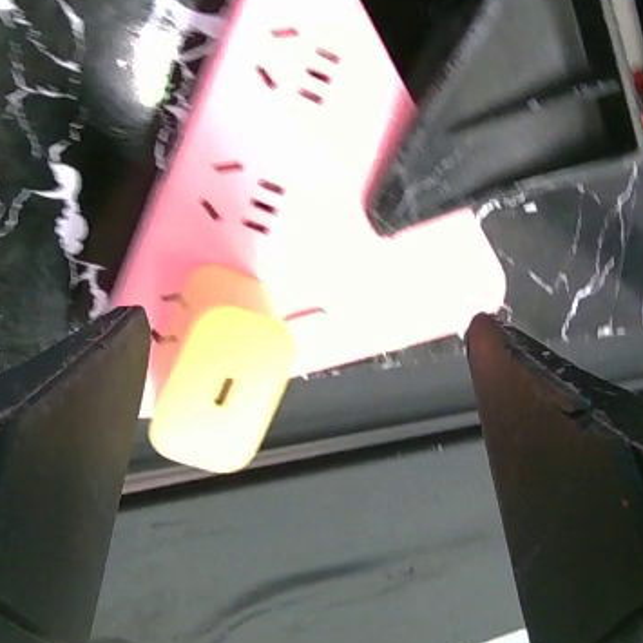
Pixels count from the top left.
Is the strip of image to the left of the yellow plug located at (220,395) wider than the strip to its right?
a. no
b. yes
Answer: a.
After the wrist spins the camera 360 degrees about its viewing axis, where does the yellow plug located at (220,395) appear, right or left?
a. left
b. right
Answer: a.
